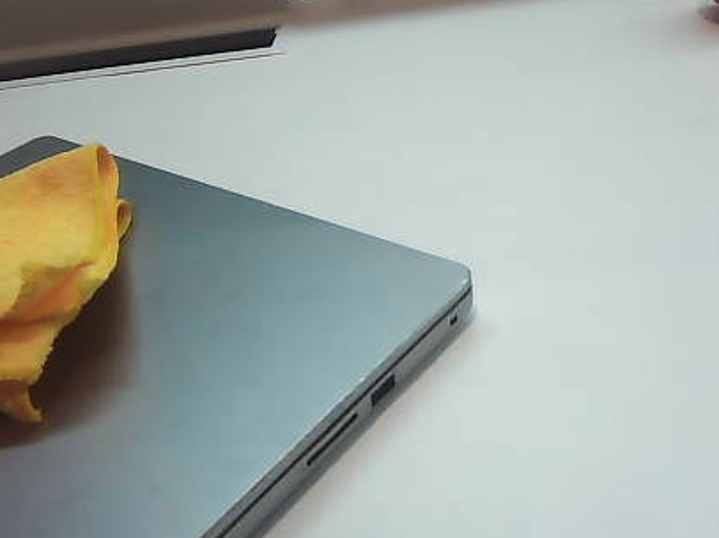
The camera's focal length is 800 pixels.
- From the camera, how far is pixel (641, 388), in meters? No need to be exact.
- 0.28 meters
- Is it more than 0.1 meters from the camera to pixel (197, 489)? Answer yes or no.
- yes
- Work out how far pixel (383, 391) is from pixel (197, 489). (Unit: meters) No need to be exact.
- 0.07 meters
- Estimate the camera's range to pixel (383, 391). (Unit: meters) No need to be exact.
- 0.29 meters
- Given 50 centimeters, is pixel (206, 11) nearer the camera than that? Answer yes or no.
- no
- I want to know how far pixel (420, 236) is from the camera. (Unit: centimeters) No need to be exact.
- 39 centimeters
